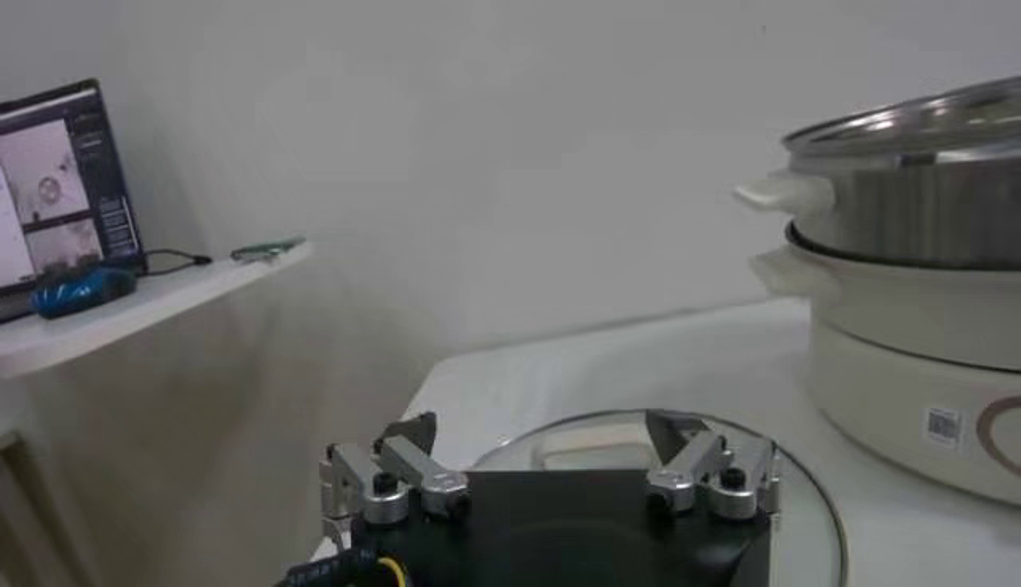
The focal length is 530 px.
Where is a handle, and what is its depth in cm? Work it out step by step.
Position in the image: (788, 192)
Endpoints: (741, 185), (834, 200)
Apparent span = √((834 - 741)² + (200 - 185)²) = 94 px
Actual span ≈ 6.4 cm
Distance = focal length × actual span / apparent span = 530 × 6.4 / 94 = 36.1 cm
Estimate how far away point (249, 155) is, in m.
0.72
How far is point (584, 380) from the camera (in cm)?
57.8
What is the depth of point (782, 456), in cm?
38.5
